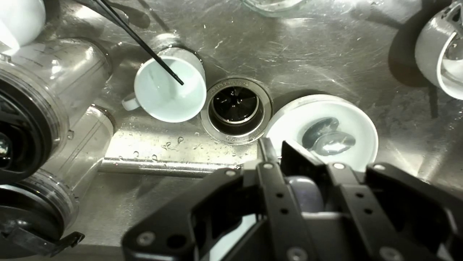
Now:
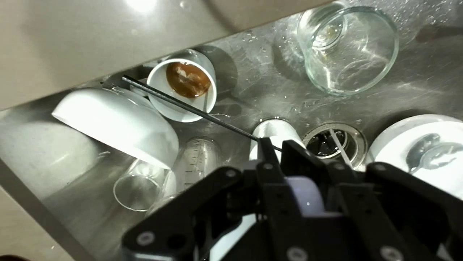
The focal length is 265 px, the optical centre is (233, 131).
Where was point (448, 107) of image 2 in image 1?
[355, 101]
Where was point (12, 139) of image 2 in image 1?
out of view
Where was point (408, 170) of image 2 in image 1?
[301, 150]
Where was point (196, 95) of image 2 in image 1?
out of view
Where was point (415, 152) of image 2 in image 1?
[312, 133]
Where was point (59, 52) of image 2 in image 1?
out of view
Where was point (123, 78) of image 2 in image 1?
out of view
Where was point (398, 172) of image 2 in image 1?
on the gripper
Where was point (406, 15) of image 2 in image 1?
out of view
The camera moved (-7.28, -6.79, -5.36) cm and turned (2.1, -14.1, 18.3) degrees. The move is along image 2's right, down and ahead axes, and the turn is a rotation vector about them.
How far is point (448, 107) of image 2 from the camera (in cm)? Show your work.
Same point in image 1: (355, 101)
Lens distortion: small
With the camera's turn undone = (355, 101) rotated by (-2.1, 14.1, -18.3) degrees = (426, 53)
Disparity in y = 53 − 107 = -54 px
Pixels from centre = 53 − 131 = -78 px
Depth = (focal length × move down − pixels from centre × move ahead) / disparity = (265 × (-6.79) − (-78) × (-5.36)) / (-54) = (-1799.35 − 418.08) / (-54) = -2217.43 / (-54) = 41.1 cm
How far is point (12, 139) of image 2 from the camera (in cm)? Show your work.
Same point in image 1: out of view, so can't triangulate
Estimated depth ≈ 29.9 cm
